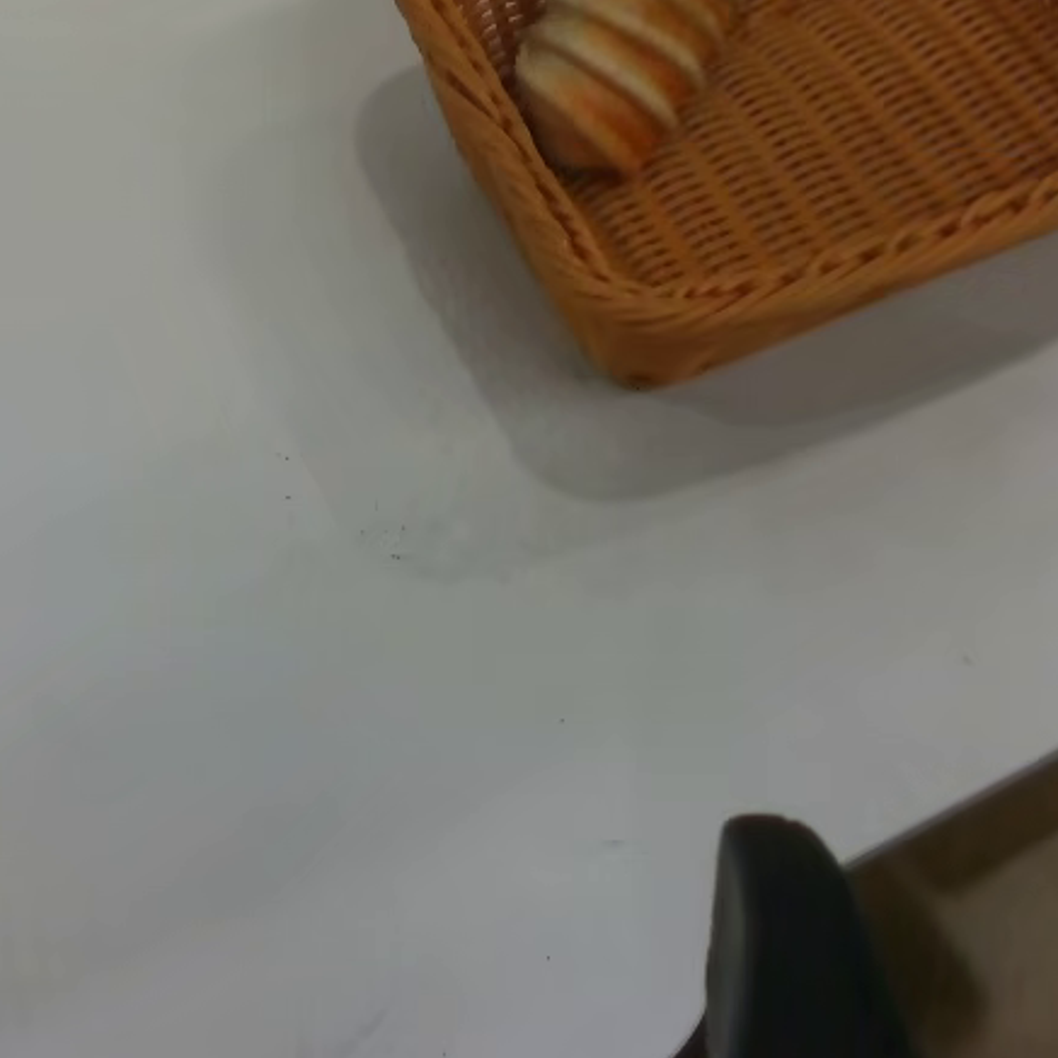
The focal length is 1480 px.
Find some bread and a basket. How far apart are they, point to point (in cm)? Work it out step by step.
Bread: pixel (616, 61), depth ≈ 49.4 cm
Basket: pixel (884, 134), depth ≈ 53.5 cm
Offset in the image plane ≈ 10.2 cm
Depth offset = 53.5 − 49.4 = 4.1 cm
Total distance = √(offset in the image plane² + depth offset²) = √(10.2² + 4.1²) = 11.0 cm
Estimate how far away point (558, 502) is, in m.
0.476
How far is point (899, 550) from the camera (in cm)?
46.7
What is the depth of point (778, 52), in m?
0.553
